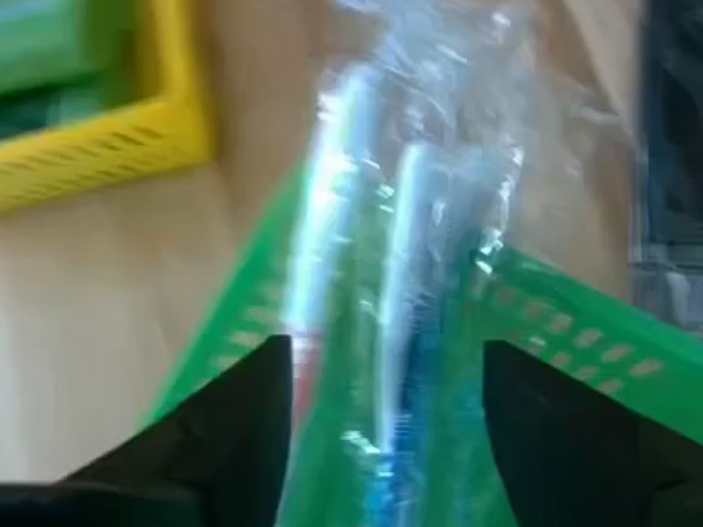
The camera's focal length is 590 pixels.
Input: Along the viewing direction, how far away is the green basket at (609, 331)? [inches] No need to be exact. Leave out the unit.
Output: 5
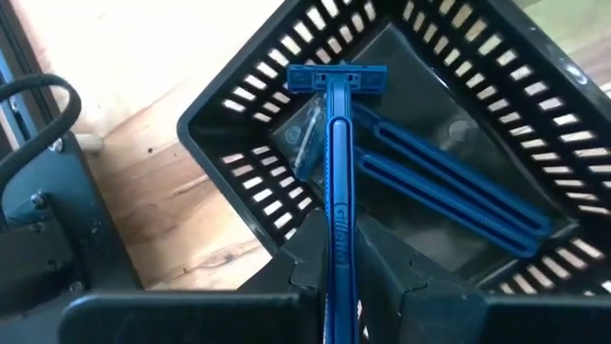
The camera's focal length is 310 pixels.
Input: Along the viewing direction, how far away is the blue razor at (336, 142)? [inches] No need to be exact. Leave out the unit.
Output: 4
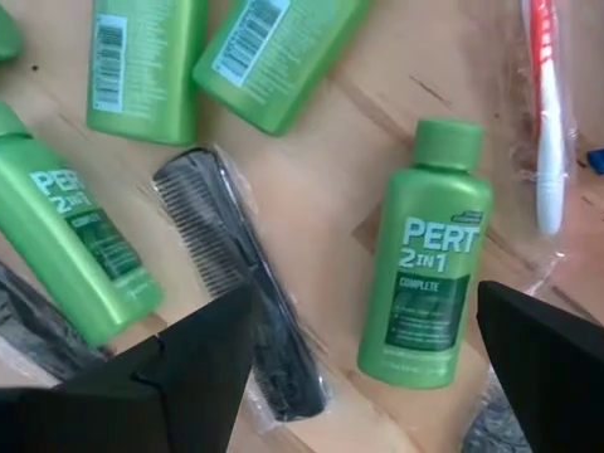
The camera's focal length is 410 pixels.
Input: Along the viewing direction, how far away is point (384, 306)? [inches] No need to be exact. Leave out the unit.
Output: 6
